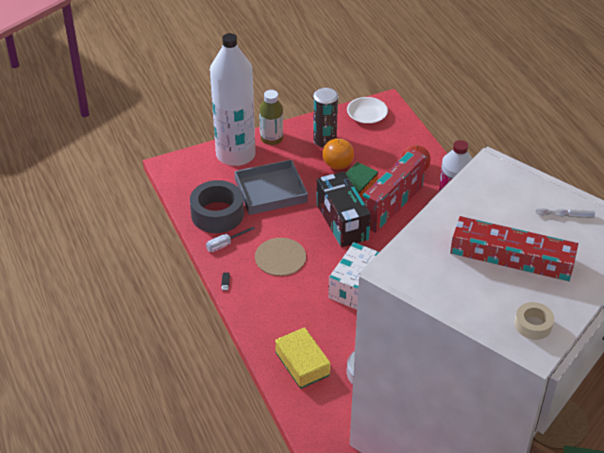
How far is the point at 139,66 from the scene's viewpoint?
12.532 feet

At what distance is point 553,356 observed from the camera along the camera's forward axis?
1530mm

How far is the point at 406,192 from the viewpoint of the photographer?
7.684ft

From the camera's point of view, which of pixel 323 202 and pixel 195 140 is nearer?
pixel 323 202

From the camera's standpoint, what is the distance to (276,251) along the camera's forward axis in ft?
7.433

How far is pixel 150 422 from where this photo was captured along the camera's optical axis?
2.786 m

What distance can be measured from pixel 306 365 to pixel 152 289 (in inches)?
45.93

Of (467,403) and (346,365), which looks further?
(346,365)

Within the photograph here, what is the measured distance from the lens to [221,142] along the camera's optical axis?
95.31 inches

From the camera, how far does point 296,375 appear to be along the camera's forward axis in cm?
201.4

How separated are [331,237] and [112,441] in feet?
2.812

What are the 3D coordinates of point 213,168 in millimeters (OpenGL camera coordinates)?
(-194, 128, -2449)

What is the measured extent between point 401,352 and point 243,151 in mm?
877

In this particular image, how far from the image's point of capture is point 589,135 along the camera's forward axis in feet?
11.704

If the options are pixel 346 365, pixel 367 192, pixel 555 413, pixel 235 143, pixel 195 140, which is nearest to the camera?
pixel 555 413

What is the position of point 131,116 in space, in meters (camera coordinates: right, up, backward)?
(-0.555, 0.358, -3.630)

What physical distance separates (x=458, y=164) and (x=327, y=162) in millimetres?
304
